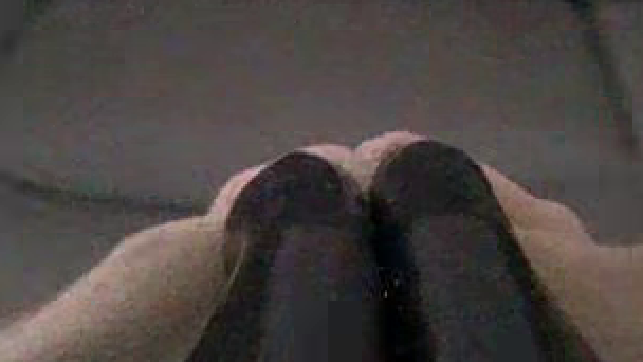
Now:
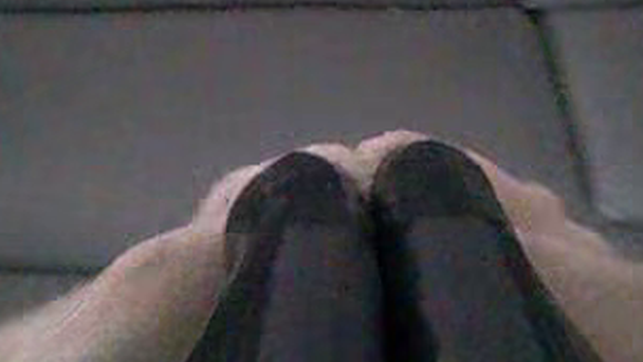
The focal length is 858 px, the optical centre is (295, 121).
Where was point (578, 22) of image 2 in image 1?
[622, 8]
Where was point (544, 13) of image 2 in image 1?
[591, 0]
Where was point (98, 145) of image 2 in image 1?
[190, 103]
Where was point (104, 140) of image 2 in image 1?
[195, 99]
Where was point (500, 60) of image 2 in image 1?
[550, 40]
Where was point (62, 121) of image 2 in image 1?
[155, 83]
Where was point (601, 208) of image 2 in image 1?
out of view
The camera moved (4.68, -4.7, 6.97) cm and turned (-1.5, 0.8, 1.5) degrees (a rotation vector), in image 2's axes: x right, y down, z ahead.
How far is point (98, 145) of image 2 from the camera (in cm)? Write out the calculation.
Same point in image 1: (190, 103)
Lens distortion: small
Corrected for the turn = (190, 103) rotated by (1.5, -0.8, -1.5) degrees = (177, 83)
Shift in x = 177 − 98 = 79 px
Pixels from centre = 177 − 295 = -118 px
Depth = (focal length × move right − pixels from centre × move ahead) ÷ shift = (858 × 4.68 − (-118) × 6.97) ÷ 79 = (4015.44 − (-822.46)) ÷ 79 = 4837.9 ÷ 79 = 61.2 cm
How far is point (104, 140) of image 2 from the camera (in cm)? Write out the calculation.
Same point in image 1: (195, 99)
Lens distortion: small
Corrected for the turn = (195, 99) rotated by (1.5, -0.8, -1.5) degrees = (182, 79)
Shift in x = 182 − 104 = 78 px
Pixels from centre = 182 − 295 = -113 px
Depth = (focal length × move right − pixels from centre × move ahead) ÷ shift = (858 × 4.68 − (-113) × 6.97) ÷ 78 = (4015.44 − (-787.61)) ÷ 78 = 4803.05 ÷ 78 = 61.6 cm
